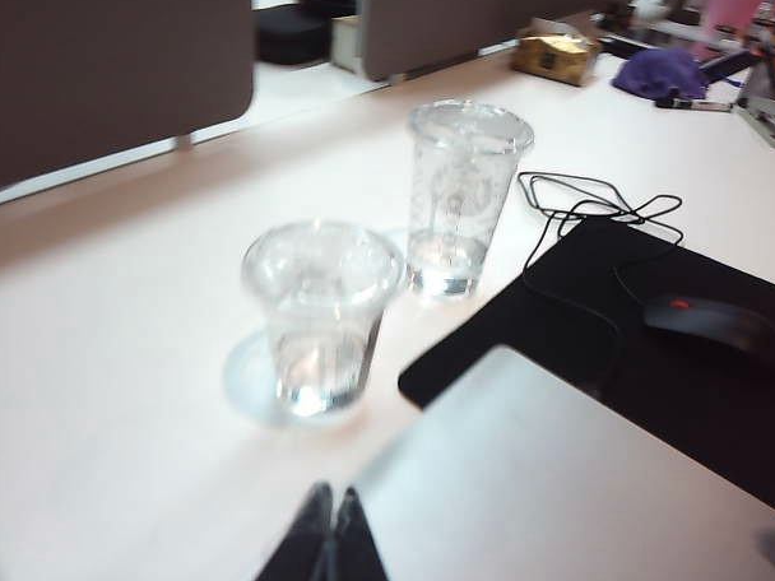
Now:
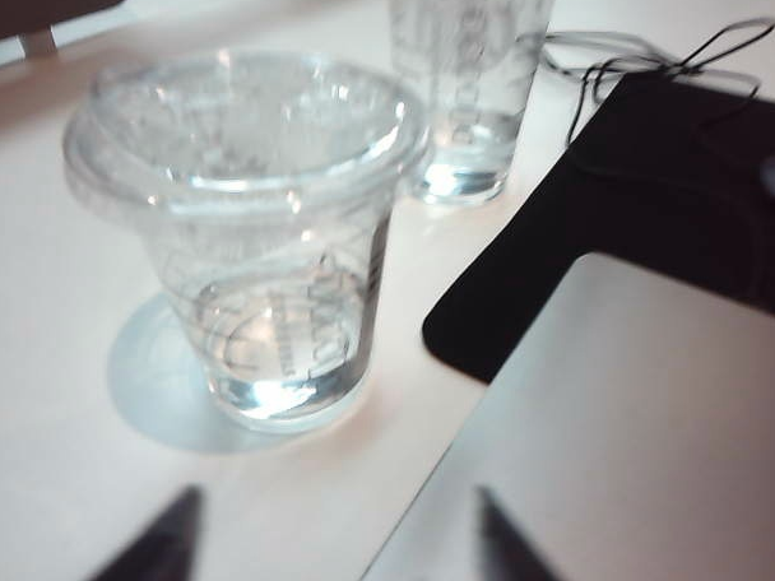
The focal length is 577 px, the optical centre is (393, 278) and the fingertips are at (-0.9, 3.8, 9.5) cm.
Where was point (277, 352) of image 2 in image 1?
[316, 377]
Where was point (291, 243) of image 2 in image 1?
[333, 327]
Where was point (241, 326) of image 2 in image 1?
[300, 359]
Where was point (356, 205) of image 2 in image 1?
[364, 313]
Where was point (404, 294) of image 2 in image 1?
[393, 355]
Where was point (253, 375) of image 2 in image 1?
[300, 386]
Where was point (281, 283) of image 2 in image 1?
[324, 340]
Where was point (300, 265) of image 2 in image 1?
[334, 333]
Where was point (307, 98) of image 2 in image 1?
[351, 255]
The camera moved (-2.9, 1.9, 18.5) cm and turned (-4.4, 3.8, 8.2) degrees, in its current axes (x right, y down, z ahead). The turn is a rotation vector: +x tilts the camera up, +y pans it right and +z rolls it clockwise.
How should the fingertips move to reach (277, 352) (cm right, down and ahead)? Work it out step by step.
Same point in image 1: (316, 377)
Lens distortion: small
Without the rotation = (316, 377) rotated by (4.4, -3.8, -8.2) degrees = (290, 345)
Parallax in x = 290 - 277 = 13 px
Pixels from centre = 290 - 393 = -103 px
Depth = (focal length * move right - pixels from centre * move ahead) / parallax = (577 * (-2.9) - (-103) * 18.5) / 13 = (-1673.3 - (-1905.5)) / 13 = 232.2 / 13 = 17.9 cm
Right of the camera = (x - centre x) * depth / focal length = (277 - 393) * 17.9 / 577 = -3.6 cm
Down from the camera = (y - centre y) * depth / focal length = (352 - 278) * 17.9 / 577 = 2.3 cm
Offset = (right, down, depth) - fingertips = (-3.6, 2.3, 17.9) - (-0.9, 3.8, 9.5) = (-2.7, -1.5, 8.4) cm
Is that point where the fingertips would close? no
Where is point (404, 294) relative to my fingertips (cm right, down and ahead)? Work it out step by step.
Same point in image 1: (393, 355)
Lens distortion: small
Without the rotation = (393, 355) rotated by (4.4, -3.8, -8.2) degrees = (363, 312)
Parallax in x = 363 - 404 = -41 px
Pixels from centre = 363 - 393 = -30 px
Depth = (focal length * move right - pixels from centre * move ahead) / parallax = (577 * (-2.9) - (-30) * 18.5) / (-41) = (-1673.3 - (-555)) / (-41) = -1118.3 / (-41) = 27.3 cm
Right of the camera = (x - centre x) * depth / focal length = (404 - 393) * 27.3 / 577 = 0.5 cm
Down from the camera = (y - centre y) * depth / focal length = (294 - 278) * 27.3 / 577 = 0.8 cm
Offset = (right, down, depth) - fingertips = (0.5, 0.8, 27.3) - (-0.9, 3.8, 9.5) = (1.4, -3.0, 17.8) cm
Is that point where the fingertips would close? no
